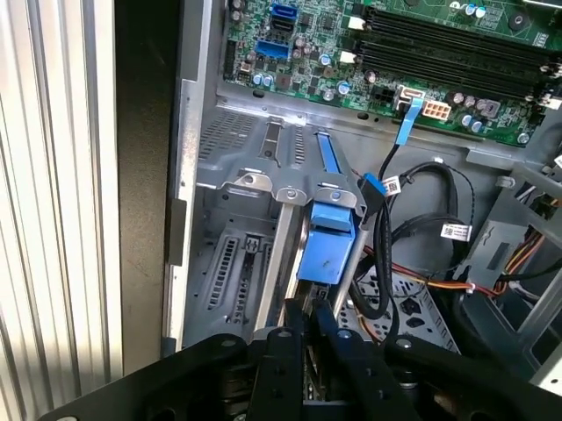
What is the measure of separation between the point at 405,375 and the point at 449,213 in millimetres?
231

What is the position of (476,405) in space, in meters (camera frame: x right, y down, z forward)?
(0.049, 0.048, 0.086)

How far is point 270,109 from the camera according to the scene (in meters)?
0.279

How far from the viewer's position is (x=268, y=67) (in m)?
0.252

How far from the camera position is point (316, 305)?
14.9cm

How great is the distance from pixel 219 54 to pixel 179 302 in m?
0.174

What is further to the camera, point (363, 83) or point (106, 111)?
point (106, 111)

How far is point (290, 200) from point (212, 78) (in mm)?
139

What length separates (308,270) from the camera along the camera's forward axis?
16.2 centimetres

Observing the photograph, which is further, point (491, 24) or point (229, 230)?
point (229, 230)

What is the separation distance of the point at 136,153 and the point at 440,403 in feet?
0.404

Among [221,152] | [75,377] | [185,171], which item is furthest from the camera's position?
[75,377]

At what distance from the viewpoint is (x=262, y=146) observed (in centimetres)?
20.0

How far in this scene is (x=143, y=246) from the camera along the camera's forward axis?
14.0 centimetres

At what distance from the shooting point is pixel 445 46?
23.9cm

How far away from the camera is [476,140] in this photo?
0.929 ft

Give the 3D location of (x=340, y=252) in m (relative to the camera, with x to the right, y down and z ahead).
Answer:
(0.026, 0.017, 0.157)

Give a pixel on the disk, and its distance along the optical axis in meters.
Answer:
(327, 246), 0.156 meters
